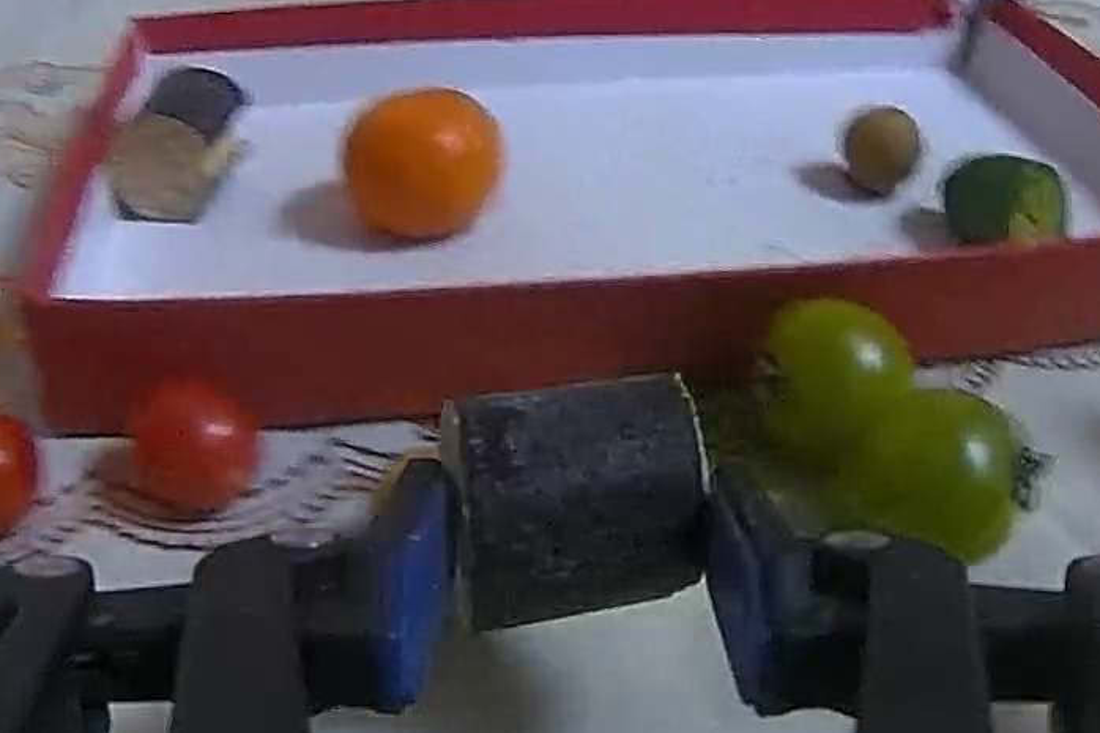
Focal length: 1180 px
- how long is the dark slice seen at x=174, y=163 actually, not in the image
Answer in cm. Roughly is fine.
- Around 5 cm, longest side.
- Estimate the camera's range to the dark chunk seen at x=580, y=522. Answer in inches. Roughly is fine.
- About 5 in from the camera.
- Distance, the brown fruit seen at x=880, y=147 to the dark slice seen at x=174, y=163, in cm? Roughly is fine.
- I get 20 cm.
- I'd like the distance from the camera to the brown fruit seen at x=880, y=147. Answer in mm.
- 342 mm, roughly.
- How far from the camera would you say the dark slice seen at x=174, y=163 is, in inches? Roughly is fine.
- 12 in or so.
